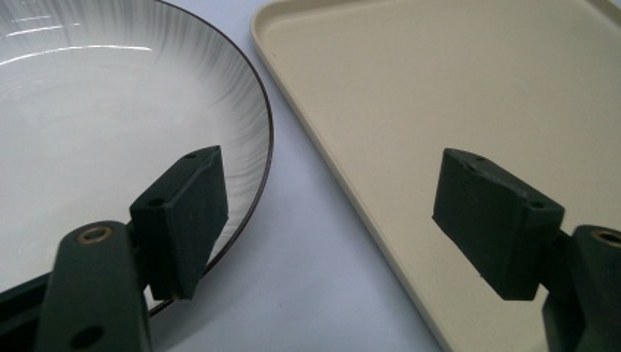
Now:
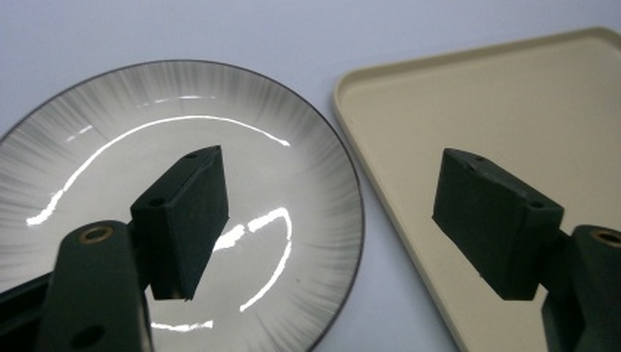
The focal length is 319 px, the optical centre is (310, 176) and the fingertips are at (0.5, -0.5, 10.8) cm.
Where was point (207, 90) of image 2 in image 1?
[96, 20]
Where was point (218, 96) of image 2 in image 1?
[112, 28]
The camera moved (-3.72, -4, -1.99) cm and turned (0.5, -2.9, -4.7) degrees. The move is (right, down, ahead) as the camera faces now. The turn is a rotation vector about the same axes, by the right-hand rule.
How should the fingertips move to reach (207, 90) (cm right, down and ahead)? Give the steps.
Same point in image 1: (96, 20)
Lens distortion: small
Without the rotation = (96, 20) rotated by (-0.5, 2.9, 4.7) degrees = (132, 12)
Parallax in y = 12 − 90 = -78 px
Pixels from centre = 12 − 176 = -164 px
Depth = (focal length × move down − pixels from centre × move ahead) ÷ parallax = (319 × (-4) − (-164) × (-1.99)) ÷ (-78) = (-1276 − 326.36) ÷ (-78) = -1602.36 ÷ (-78) = 20.5 cm
Right of the camera = (x − centre x) × depth ÷ focal length = (207 − 310) × 20.5 ÷ 319 = -6.6 cm
Down from the camera = (y − centre y) × depth ÷ focal length = (90 − 176) × 20.5 ÷ 319 = -5.5 cm
From the fingertips = (right, down, depth) − fingertips = (-6.6, -5.5, 20.5) − (0.5, -0.5, 10.8) = (-7.1, -5.0, 9.7) cm
Between the fingers? no
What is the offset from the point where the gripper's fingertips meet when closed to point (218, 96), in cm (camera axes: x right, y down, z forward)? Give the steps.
Same point in image 1: (112, 28)
Lens distortion: small
Without the rotation = (112, 28) rotated by (-0.5, 2.9, 4.7) degrees = (147, 21)
Parallax in y = 21 − 96 = -75 px
Pixels from centre = 21 − 176 = -155 px
Depth = (focal length × move down − pixels from centre × move ahead) ÷ parallax = (319 × (-4) − (-155) × (-1.99)) ÷ (-75) = (-1276 − 308.45) ÷ (-75) = -1584.45 ÷ (-75) = 21.1 cm
Right of the camera = (x − centre x) × depth ÷ focal length = (218 − 310) × 21.1 ÷ 319 = -6.1 cm
Down from the camera = (y − centre y) × depth ÷ focal length = (96 − 176) × 21.1 ÷ 319 = -5.3 cm
From the fingertips = (right, down, depth) − fingertips = (-6.1, -5.3, 21.1) − (0.5, -0.5, 10.8) = (-6.6, -4.8, 10.3) cm
Between the fingers? no
